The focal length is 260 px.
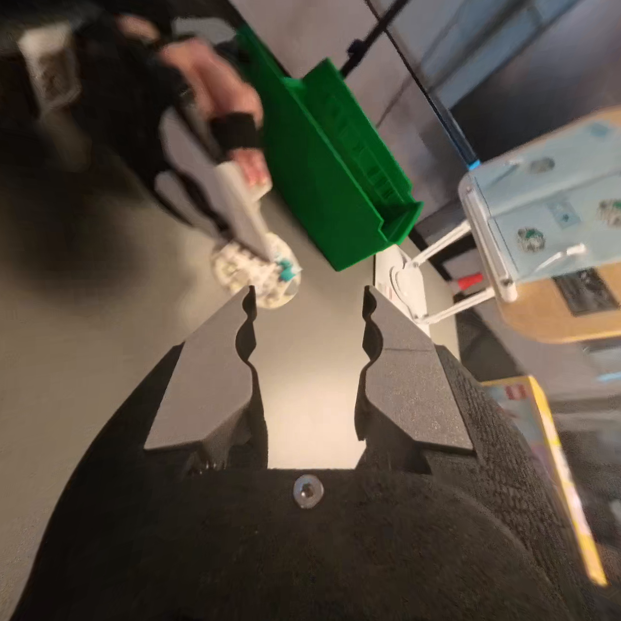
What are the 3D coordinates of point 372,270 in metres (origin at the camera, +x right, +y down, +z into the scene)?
(0.111, -0.071, 0.466)

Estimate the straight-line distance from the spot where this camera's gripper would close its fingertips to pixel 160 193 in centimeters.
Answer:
13.6

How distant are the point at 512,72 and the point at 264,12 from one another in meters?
2.075

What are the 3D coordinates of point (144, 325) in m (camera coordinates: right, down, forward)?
(-0.125, 0.012, 0.196)

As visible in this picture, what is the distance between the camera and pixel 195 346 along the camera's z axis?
9.2 centimetres

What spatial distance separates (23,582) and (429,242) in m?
2.838

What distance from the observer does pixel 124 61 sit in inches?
5.56

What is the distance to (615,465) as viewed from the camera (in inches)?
72.06

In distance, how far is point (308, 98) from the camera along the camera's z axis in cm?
44.3

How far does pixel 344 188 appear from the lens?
1.003 ft

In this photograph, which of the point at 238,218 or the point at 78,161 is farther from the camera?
the point at 78,161

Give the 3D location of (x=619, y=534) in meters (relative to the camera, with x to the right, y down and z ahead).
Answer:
(1.596, 1.156, 1.347)

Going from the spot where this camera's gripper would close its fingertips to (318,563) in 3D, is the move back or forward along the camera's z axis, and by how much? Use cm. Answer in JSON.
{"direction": "back", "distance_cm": 11.2}

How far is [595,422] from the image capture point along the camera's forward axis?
2.966 metres

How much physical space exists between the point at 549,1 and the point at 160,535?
3036mm

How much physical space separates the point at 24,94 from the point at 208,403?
0.654 ft

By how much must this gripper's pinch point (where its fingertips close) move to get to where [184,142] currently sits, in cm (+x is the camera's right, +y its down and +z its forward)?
(-7.2, -8.4, -0.2)

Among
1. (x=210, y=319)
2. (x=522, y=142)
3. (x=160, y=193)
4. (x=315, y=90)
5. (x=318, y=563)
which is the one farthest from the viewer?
(x=522, y=142)

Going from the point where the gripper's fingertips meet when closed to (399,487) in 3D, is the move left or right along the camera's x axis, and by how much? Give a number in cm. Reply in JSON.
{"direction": "right", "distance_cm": 1.8}

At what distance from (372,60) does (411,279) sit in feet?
7.891

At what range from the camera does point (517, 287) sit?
34.1 centimetres

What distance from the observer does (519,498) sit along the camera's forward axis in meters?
0.052

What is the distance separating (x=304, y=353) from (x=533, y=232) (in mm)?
356

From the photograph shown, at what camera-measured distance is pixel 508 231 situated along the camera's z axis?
37.7 centimetres

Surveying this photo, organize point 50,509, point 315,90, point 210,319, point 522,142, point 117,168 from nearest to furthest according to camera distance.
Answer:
point 210,319 < point 50,509 < point 117,168 < point 315,90 < point 522,142

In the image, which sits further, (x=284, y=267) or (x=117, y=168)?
(x=117, y=168)

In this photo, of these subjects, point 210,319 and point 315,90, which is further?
point 315,90
